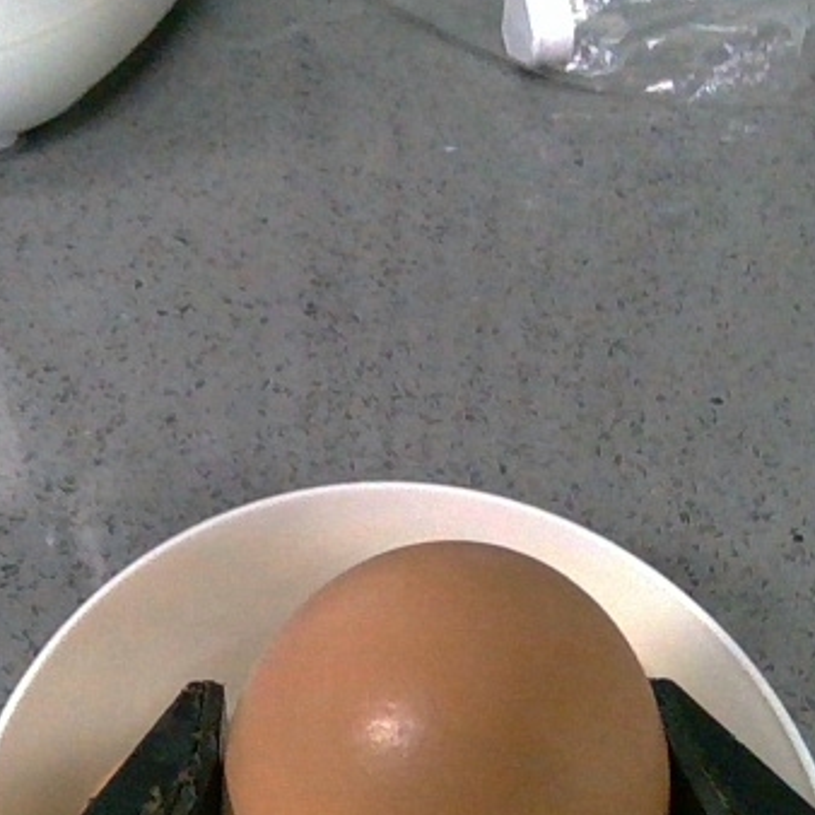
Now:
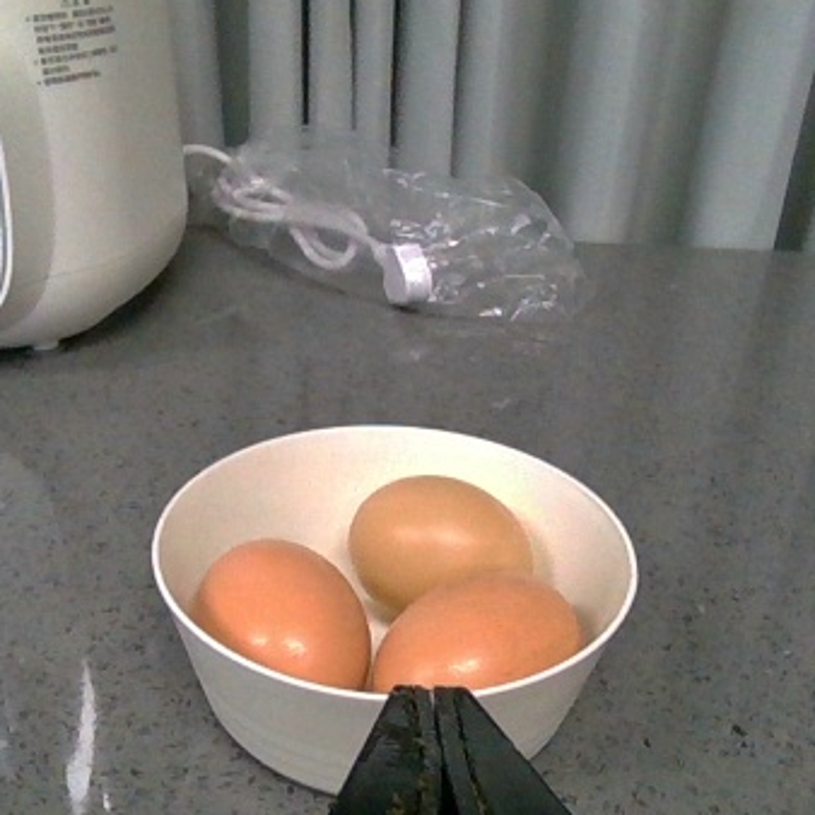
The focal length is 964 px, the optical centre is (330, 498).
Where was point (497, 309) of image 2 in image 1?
[672, 83]
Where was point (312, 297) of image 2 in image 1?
[397, 40]
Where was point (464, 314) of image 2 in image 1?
[619, 90]
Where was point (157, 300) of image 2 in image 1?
[174, 45]
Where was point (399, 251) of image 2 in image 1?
out of view
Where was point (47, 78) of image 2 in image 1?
out of view
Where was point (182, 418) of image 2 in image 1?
[166, 296]
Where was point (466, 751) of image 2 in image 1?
on the gripper
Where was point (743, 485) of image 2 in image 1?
out of view
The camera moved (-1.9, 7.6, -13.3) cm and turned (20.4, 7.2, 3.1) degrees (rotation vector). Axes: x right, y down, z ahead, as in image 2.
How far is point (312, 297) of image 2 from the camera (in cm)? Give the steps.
Same point in image 1: (397, 40)
Lens distortion: small
Without the rotation = (397, 40) rotated by (-20.4, -7.2, -3.1) degrees = (260, 414)
Shift in y = 414 − 297 = 117 px
Pixels from centre = 414 − 498 = -84 px
Depth = (focal length × move down − pixels from centre × move ahead) ÷ shift = (964 × 7.6 − (-84) × (-13.3)) ÷ 117 = (7326.4 − 1117.2) ÷ 117 = 6209.2 ÷ 117 = 53.1 cm
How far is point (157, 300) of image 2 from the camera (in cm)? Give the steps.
Same point in image 1: (174, 45)
Lens distortion: small
Without the rotation = (174, 45) rotated by (-20.4, -7.2, -3.1) degrees = (52, 422)
Shift in y = 422 − 300 = 122 px
Pixels from centre = 422 − 498 = -76 px
Depth = (focal length × move down − pixels from centre × move ahead) ÷ shift = (964 × 7.6 − (-76) × (-13.3)) ÷ 122 = (7326.4 − 1010.8) ÷ 122 = 6315.6 ÷ 122 = 51.8 cm
